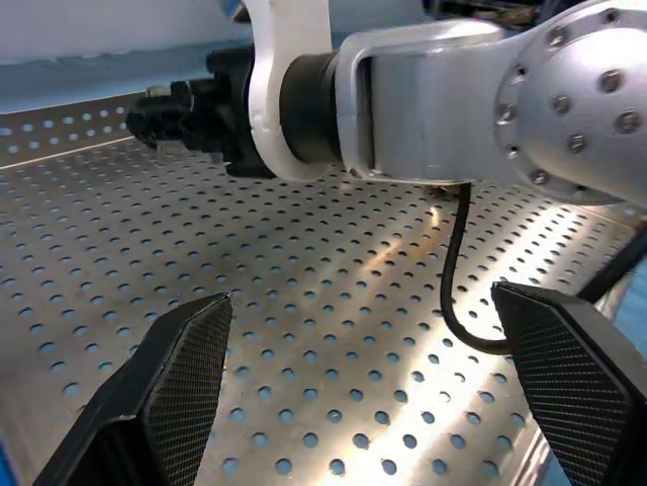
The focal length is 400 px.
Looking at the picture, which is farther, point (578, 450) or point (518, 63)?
point (518, 63)

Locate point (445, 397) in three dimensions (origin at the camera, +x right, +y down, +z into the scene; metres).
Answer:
(0.071, 0.088, 0.230)

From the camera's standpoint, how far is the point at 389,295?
0.29 metres

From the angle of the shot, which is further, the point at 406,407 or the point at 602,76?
the point at 406,407

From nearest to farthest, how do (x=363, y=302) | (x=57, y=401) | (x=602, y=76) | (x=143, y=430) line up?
(x=143, y=430) < (x=602, y=76) < (x=57, y=401) < (x=363, y=302)

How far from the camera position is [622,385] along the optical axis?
6.2 cm

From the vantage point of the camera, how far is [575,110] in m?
0.11

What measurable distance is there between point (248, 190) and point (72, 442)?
1.076 feet

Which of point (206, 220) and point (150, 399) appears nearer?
point (150, 399)

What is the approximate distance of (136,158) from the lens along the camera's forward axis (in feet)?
1.32

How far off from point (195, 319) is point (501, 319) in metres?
0.08

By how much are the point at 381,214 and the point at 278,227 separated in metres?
0.10

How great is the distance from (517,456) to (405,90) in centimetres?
19.1

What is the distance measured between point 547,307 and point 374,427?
0.16 m

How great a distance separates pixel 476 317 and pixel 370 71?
191mm

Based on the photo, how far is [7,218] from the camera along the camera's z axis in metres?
0.31

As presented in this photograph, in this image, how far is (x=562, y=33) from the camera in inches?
4.26

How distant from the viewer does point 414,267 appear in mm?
310

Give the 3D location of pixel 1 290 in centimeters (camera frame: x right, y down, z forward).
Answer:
(-20.9, 2.9, 25.5)

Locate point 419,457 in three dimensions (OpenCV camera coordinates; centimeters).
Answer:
(4.9, 10.8, 20.2)

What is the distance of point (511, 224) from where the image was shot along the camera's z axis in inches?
14.67

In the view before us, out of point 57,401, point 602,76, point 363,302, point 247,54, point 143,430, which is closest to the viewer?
point 143,430

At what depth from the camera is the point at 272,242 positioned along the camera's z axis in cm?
32.3
